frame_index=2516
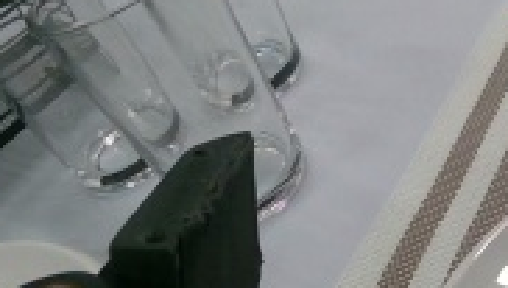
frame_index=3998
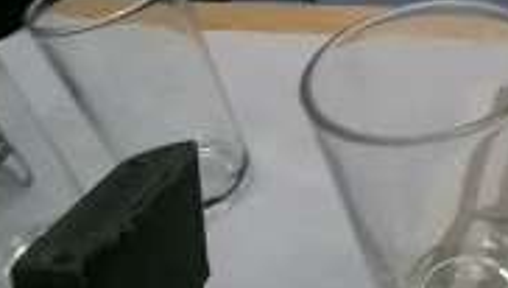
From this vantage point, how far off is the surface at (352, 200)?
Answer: 5.9 in.
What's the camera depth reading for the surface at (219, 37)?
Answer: Roughly 17.5 in.
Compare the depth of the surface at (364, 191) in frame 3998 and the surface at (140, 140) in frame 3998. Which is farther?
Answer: It's the surface at (140, 140) in frame 3998.
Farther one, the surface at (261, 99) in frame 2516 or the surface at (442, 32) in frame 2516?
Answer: The surface at (442, 32) in frame 2516 is farther.
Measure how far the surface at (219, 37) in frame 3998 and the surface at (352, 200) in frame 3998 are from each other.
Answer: Roughly 12.3 in in a straight line.
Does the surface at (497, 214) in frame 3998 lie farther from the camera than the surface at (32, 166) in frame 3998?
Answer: no
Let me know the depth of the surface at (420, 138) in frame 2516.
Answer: That's 9.9 in.
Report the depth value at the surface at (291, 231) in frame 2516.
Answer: 9.8 in.
